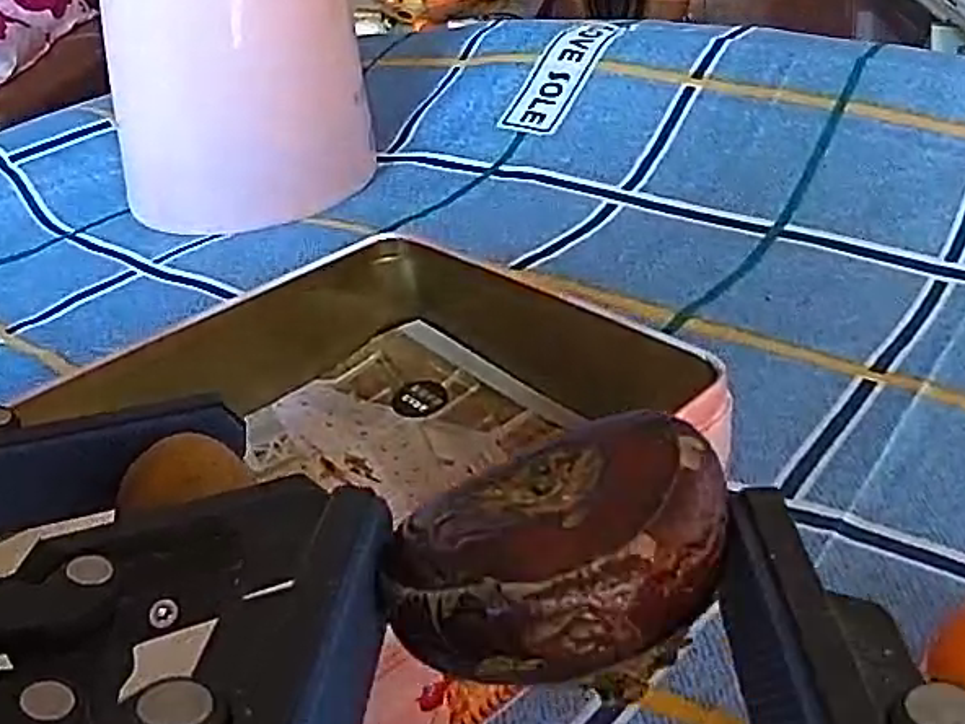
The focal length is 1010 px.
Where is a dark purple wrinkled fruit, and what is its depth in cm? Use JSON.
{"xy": [563, 569], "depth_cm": 9.8}
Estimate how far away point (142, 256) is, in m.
0.455
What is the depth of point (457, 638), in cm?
9.9
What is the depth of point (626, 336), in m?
0.288
